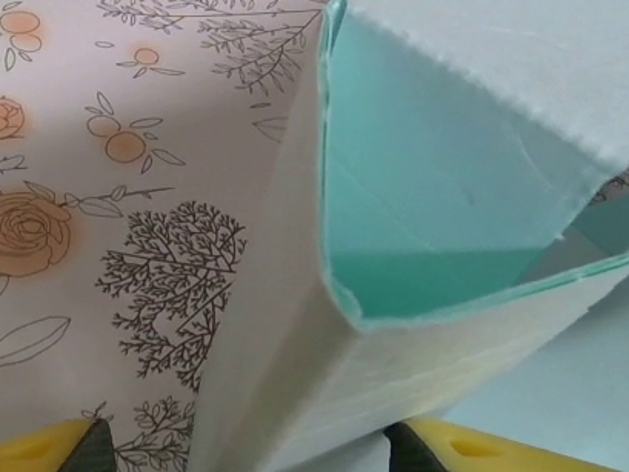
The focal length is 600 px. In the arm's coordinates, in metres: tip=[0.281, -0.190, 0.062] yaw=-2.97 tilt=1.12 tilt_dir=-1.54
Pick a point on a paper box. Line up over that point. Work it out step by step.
Paper box: at (499, 79)
Going straight down, the gripper lands at: (253, 446)
Error right in the picture ≈ 0.013 m
Error up in the picture ≈ 0.025 m
Picture right, in the arm's axes = (cos(yaw), sin(yaw)) = (cos(-2.97), sin(-2.97)) = (-0.985, -0.171)
Picture up, in the arm's axes = (-sin(yaw), cos(yaw)) = (0.171, -0.985)
Move = error right × picture right + error up × picture up = 0.013 × (-0.985, -0.171) + 0.025 × (0.171, -0.985) = (-0.009, -0.027) m
New position = tip + move = (0.281, -0.190) + (-0.009, -0.027) = (0.272, -0.217) m
Length of the move = √((-0.009)² + (-0.027)²) = 0.028 m
Lined up before moving (within 0.02 m)? 0.028 ≥ 0.02, so no
